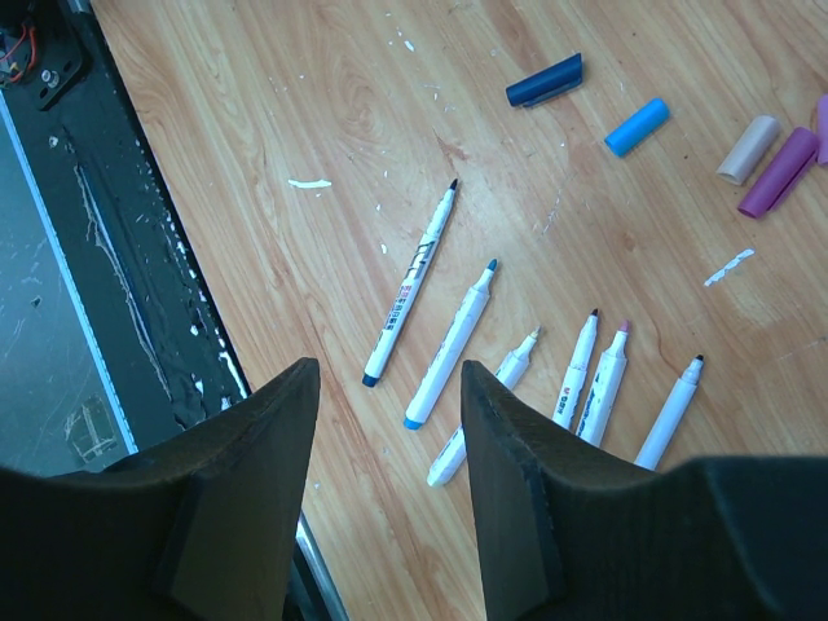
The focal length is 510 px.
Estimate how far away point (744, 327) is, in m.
0.243
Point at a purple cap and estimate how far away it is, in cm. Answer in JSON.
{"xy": [778, 171], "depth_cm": 22.8}
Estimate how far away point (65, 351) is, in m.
0.429
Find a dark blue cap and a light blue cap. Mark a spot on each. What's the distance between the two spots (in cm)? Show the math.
Dark blue cap: at (544, 80), depth ≈ 26.8 cm
Light blue cap: at (637, 127), depth ≈ 25.1 cm
Offset across the image ≈ 5.2 cm
Depth offset = 26.8 - 25.1 = 1.7 cm
Total distance = √(offset across the image² + depth offset²) = √(5.2² + 1.7²) = 5.5 cm
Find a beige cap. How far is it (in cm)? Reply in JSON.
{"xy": [749, 148], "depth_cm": 23.3}
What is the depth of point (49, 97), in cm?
42.6
